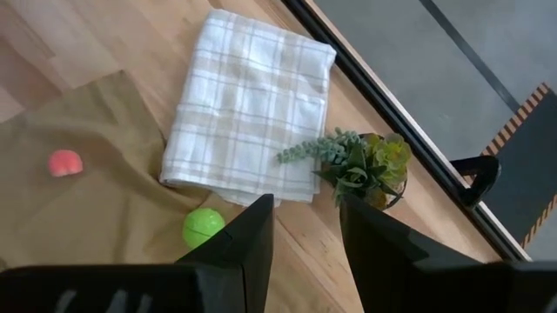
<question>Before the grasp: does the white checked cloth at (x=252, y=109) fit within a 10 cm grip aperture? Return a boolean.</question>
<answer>False</answer>
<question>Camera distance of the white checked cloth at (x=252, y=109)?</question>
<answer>38.6 cm.</answer>
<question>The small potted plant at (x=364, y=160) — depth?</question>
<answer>32.7 cm.</answer>
